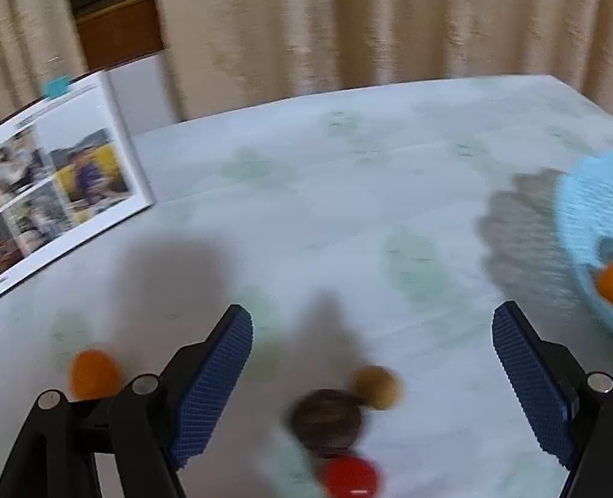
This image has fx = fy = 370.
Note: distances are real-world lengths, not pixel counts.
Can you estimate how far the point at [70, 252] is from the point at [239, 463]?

26.1 centimeters

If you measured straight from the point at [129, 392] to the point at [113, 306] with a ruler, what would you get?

22.5 centimeters

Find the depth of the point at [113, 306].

27.0 centimeters

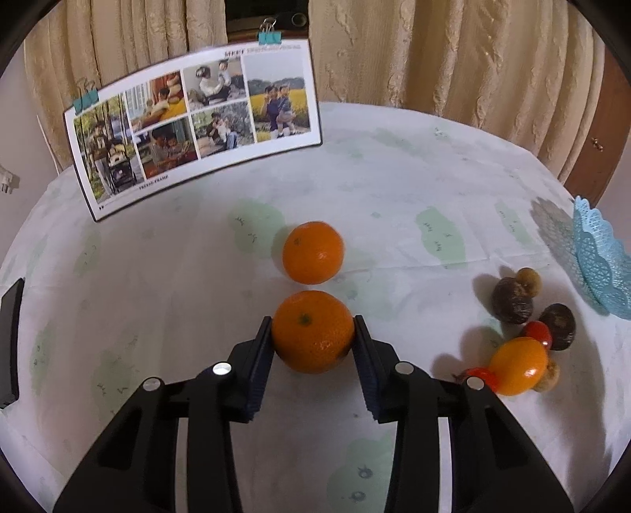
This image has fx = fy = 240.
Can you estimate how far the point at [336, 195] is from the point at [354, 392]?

16.3 centimeters

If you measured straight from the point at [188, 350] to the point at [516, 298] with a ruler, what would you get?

21.8 centimeters

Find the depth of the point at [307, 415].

10.6 centimeters

